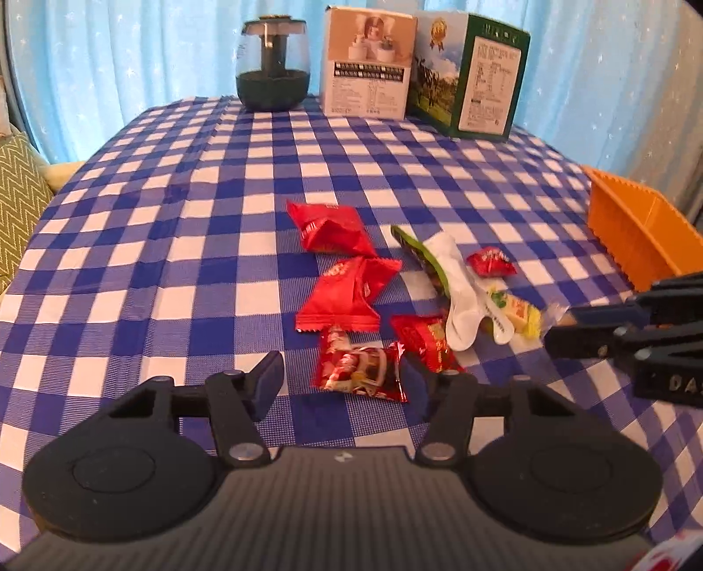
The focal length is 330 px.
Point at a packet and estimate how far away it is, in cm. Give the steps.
Pixel: (333, 229)
Endpoints: (330, 252), (333, 204)
Span in the image = √((333 − 330)² + (252 − 204)²) = 48 px
Actual span ≈ 3.5 cm
Depth = focal length × actual span ÷ span in the image = 330 × 3.5 ÷ 48 = 24.1 cm
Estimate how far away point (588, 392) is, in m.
0.17
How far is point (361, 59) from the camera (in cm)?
42.5
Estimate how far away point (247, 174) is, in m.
0.32
